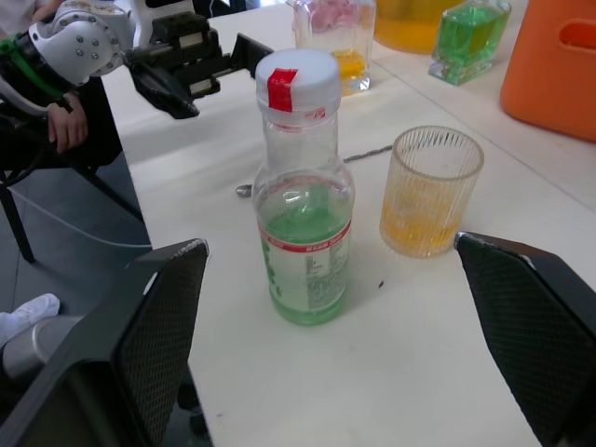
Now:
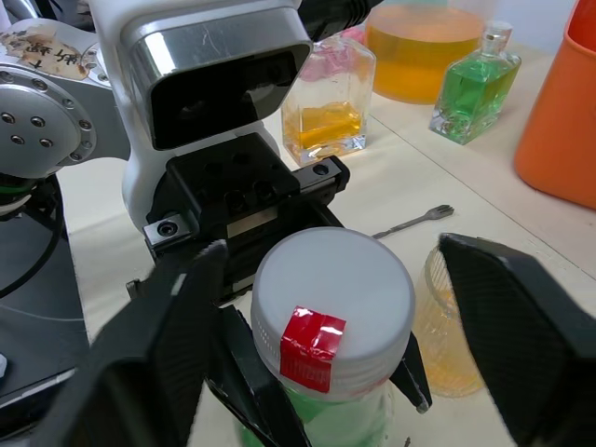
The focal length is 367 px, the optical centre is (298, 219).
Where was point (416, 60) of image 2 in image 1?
[418, 13]
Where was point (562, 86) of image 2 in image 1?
[531, 20]
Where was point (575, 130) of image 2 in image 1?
[543, 59]
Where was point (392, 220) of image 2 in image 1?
[387, 142]
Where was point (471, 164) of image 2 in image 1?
[462, 101]
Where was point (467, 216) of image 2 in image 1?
hidden
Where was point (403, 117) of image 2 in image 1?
[406, 66]
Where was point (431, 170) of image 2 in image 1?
[425, 106]
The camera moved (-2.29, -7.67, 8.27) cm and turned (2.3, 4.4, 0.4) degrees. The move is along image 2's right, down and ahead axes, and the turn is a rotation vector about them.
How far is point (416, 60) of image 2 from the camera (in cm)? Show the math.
In image 1: (418, 13)
Lens distortion: small
Corrected for the turn = (418, 13) rotated by (-2.3, -4.4, -0.4) degrees = (384, 35)
Parallax in x = 384 − 416 = -32 px
Pixels from centre = 384 − 298 = 86 px
Depth = (focal length × move right − pixels from centre × move ahead) / parallax = (367 × (-2.29) − 86 × 8.27) / (-32) = (-840.43 − 711.22) / (-32) = -1551.65 / (-32) = 48.5 cm
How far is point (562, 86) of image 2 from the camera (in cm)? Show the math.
In image 1: (531, 20)
Lens distortion: small
Corrected for the turn = (531, 20) rotated by (-2.3, -4.4, -0.4) degrees = (488, 45)
Parallax in x = 488 − 562 = -74 px
Pixels from centre = 488 − 298 = 190 px
Depth = (focal length × move right − pixels from centre × move ahead) / parallax = (367 × (-2.29) − 190 × 8.27) / (-74) = (-840.43 − 1571.3) / (-74) = -2411.73 / (-74) = 32.6 cm
